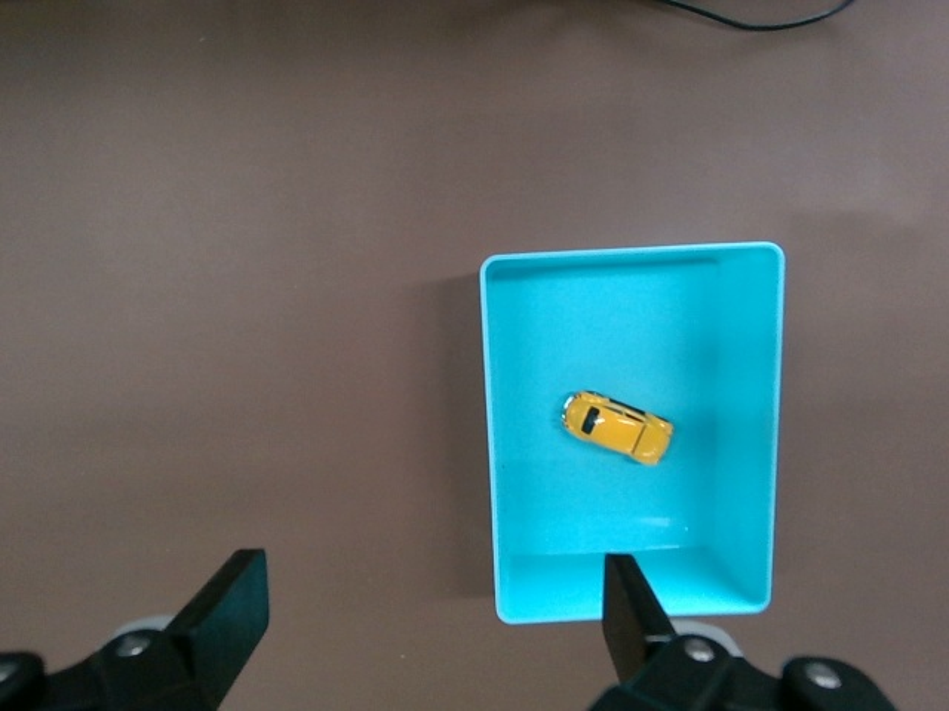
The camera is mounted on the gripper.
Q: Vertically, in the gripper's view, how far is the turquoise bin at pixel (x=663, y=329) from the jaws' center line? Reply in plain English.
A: In the gripper frame, the turquoise bin's up/down displacement from the approach line is 4.1 cm up.
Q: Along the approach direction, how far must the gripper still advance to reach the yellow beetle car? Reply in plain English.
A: The remaining forward travel before the fingers are even with the yellow beetle car is 36.5 cm.
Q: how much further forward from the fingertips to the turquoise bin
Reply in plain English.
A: In the pointing direction, the distance still to close between the jaws and the turquoise bin is 40.3 cm.
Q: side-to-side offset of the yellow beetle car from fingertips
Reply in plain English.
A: The arm's lateral step to align the jaws with the yellow beetle car is 13.5 cm to the right.
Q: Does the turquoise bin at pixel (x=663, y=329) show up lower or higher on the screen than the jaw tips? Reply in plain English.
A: In the photo, the turquoise bin at pixel (x=663, y=329) appears higher than the jaw tips.
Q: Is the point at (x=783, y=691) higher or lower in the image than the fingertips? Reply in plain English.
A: The point at (x=783, y=691) is lower in the image.
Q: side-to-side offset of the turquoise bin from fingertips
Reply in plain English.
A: Seen from the wrist camera, the turquoise bin is offset from the fingertips by 19.6 cm to the right.
